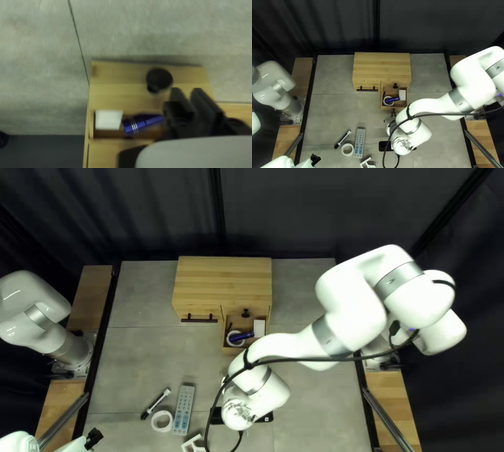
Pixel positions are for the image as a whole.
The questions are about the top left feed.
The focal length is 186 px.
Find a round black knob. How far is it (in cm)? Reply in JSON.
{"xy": [159, 79], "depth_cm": 22.2}
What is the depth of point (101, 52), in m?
0.229
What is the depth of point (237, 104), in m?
0.365
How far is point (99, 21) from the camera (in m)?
0.184
